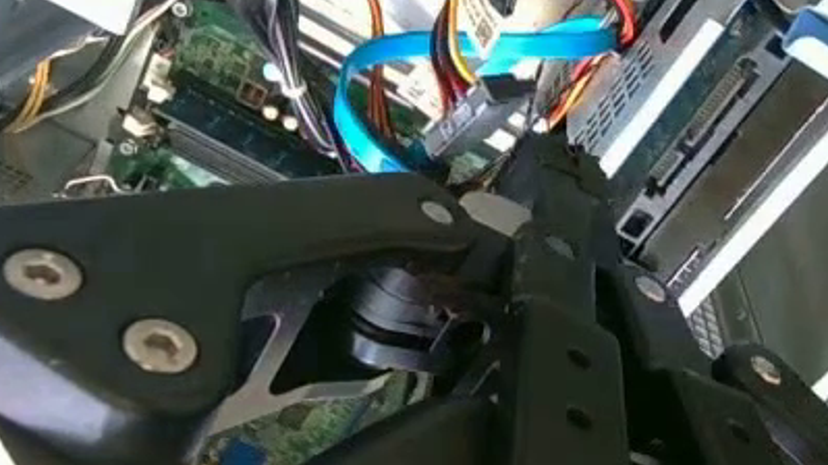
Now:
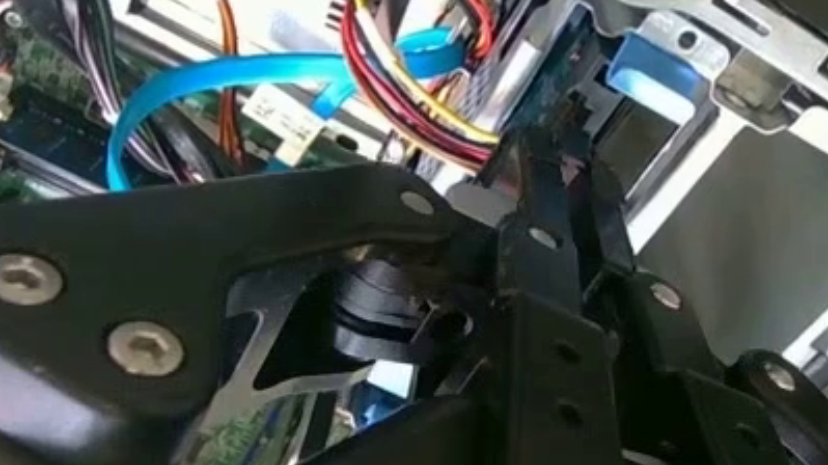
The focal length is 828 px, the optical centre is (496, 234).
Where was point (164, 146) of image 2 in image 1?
[330, 121]
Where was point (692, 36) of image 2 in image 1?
out of view
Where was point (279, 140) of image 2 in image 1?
[426, 119]
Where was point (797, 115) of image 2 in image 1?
out of view
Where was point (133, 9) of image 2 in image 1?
hidden
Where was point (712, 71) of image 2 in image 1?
out of view
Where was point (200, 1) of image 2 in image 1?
out of view
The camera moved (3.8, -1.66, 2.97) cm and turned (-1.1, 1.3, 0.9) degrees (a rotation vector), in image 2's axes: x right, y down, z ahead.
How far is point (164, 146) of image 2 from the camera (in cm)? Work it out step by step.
Same point in image 1: (330, 121)
Lens distortion: small
Corrected for the turn = (330, 121) rotated by (1.1, -1.3, -0.9) degrees = (308, 107)
Parallax in x = 308 - 164 = 144 px
Pixels from centre = 308 - 496 = -188 px
Depth = (focal length × move right - pixels from centre × move ahead) / parallax = (828 × 3.8 - (-188) × 2.97) / 144 = (3146.4 - (-558.36)) / 144 = 3704.76 / 144 = 25.7 cm
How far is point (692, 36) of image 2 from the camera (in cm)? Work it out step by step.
Same point in image 1: out of view, so can't triangulate
Estimated depth ≈ 14.4 cm
